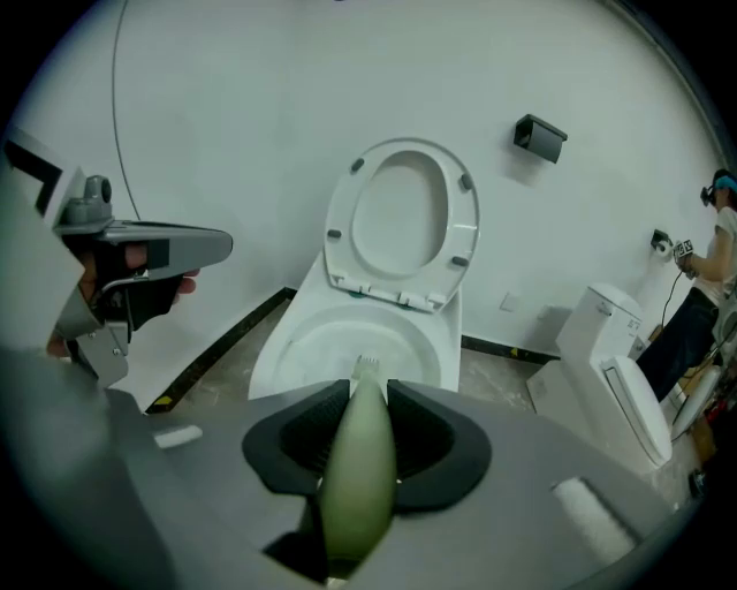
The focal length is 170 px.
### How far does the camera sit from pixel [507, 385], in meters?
Its depth is about 0.681 m.

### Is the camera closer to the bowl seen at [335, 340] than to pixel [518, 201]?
Yes

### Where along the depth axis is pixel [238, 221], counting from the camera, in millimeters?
The camera is 604 mm from pixel [238, 221].

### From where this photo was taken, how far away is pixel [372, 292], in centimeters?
The depth is 44.7 cm.

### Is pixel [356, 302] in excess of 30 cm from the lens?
Yes

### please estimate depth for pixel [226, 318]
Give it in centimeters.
About 64.6 cm.

